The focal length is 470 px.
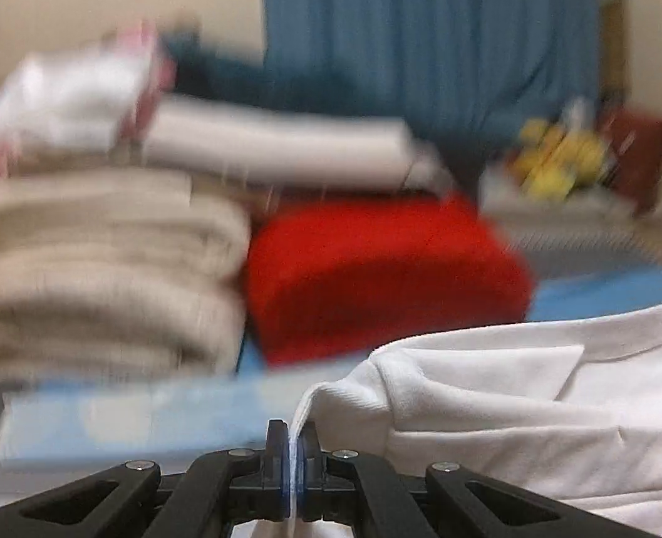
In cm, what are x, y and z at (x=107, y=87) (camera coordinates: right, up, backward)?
(-40.2, 34.7, -74.8)

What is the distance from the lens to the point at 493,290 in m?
0.864

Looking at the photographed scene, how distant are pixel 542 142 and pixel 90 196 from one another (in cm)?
148.9

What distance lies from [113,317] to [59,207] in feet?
0.733

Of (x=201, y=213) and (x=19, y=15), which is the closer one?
(x=201, y=213)

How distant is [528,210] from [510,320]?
656 millimetres

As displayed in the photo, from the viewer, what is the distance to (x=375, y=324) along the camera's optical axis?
86.1 centimetres

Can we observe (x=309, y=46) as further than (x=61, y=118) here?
Yes

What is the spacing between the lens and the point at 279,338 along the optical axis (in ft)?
2.746

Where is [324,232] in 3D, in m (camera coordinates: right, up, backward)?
(-0.012, 0.066, -0.841)

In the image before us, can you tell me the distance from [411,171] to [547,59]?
1.606 m

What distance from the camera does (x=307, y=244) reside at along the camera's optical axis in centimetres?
82.4

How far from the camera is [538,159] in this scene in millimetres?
1539

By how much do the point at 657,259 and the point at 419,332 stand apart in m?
1.113

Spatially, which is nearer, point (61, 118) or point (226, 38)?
point (61, 118)

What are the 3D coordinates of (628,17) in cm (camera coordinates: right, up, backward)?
(130.0, 112.1, -149.8)

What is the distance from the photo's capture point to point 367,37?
1801 millimetres

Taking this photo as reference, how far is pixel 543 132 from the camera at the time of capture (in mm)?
1559

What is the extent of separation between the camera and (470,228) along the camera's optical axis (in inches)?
36.12

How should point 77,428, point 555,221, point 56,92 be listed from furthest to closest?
point 555,221
point 56,92
point 77,428

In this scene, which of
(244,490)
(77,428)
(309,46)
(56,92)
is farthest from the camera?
(309,46)

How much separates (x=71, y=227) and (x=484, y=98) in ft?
5.951

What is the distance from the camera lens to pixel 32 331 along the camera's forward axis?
0.734 m
